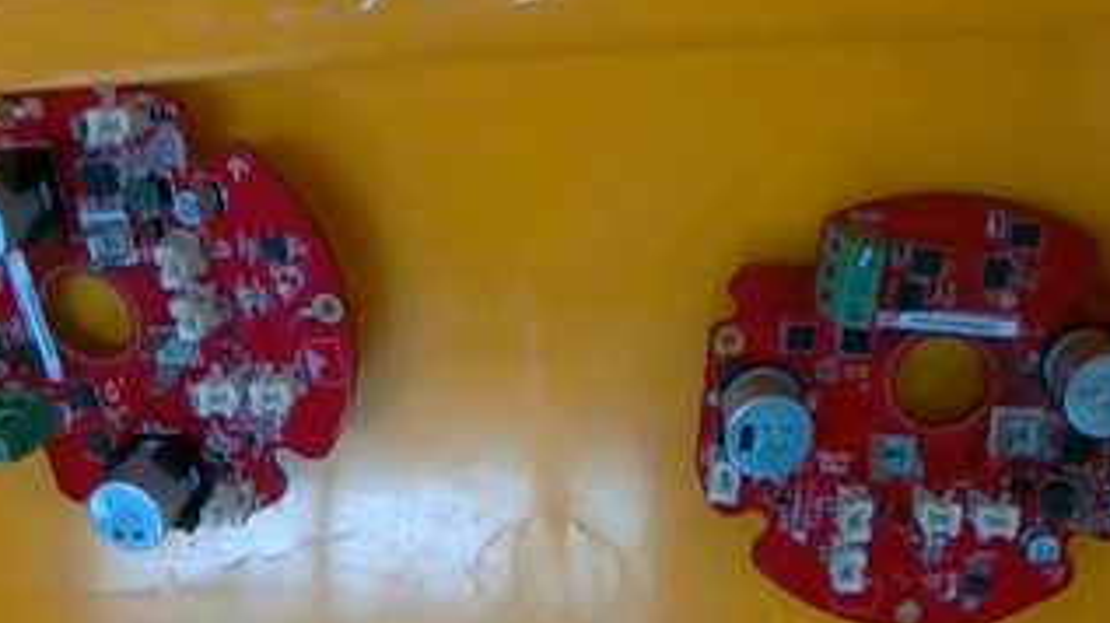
Suppose the planner mirrors the frame horizontally. Which side, right or left, holds the silver cylindrical component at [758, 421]?
Answer:
left
Would tapping the circuit board at [1055, 407] from the right move it closer to the middle of the image?
Answer:
yes
If the circuit board at [1055, 407] were tagged 'small' and the silver cylindrical component tagged 'large', would the tags be wrong?
Answer:
yes
Claim one says the circuit board at [1055, 407] is the smaller object; claim two says the silver cylindrical component is the smaller object. Which is right, claim two or claim one?
Answer:
claim two
